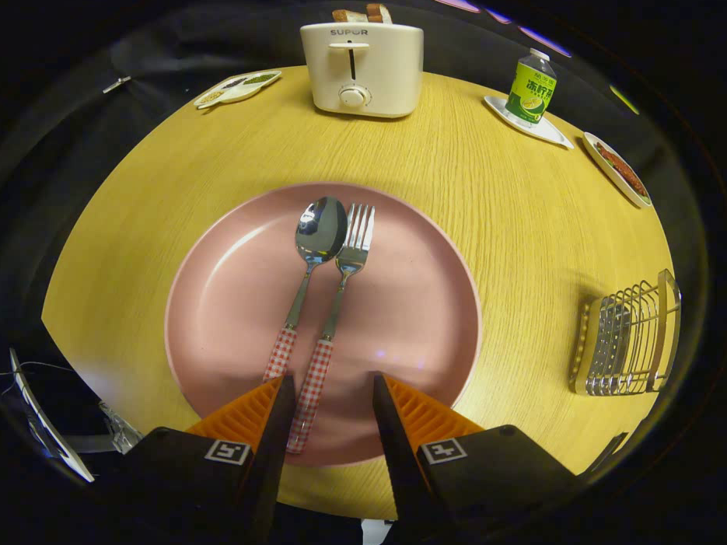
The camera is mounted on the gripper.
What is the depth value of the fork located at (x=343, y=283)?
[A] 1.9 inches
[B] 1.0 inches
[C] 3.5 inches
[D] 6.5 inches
D
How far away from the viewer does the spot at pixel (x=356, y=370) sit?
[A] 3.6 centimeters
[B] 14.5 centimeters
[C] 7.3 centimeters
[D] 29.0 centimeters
B
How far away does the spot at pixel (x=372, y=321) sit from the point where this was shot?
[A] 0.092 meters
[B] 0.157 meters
B
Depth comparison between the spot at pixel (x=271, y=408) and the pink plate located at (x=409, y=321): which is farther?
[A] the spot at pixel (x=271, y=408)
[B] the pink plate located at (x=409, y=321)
B
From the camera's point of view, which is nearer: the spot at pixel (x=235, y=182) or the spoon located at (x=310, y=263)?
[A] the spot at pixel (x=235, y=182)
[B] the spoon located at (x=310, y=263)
B
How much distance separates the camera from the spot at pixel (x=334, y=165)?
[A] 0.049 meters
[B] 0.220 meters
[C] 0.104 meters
B
